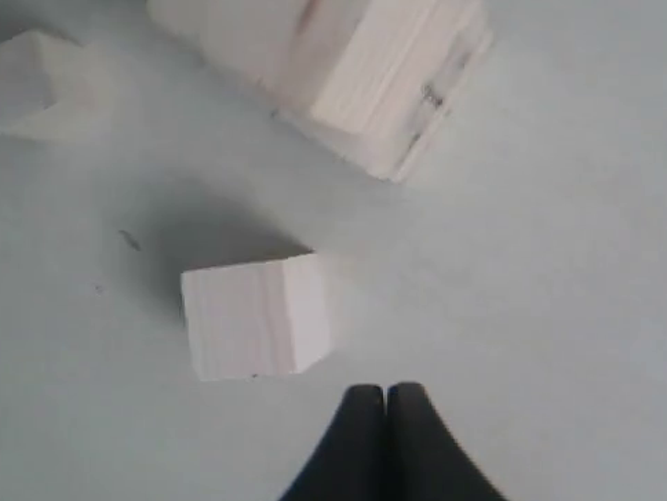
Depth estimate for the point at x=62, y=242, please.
Around 37.8 centimetres
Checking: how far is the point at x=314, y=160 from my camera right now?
Around 33.9 centimetres
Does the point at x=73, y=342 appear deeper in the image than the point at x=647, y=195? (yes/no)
Yes
